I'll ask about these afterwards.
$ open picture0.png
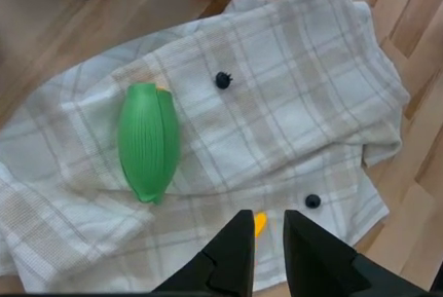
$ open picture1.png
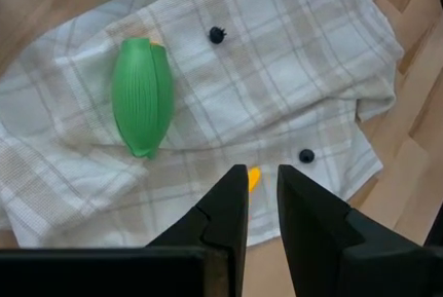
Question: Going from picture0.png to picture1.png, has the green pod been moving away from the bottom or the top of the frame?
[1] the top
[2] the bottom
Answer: 2

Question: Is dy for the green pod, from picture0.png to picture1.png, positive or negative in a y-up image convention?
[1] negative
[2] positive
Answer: 2

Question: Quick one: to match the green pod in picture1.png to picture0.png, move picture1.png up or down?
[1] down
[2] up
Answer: 1

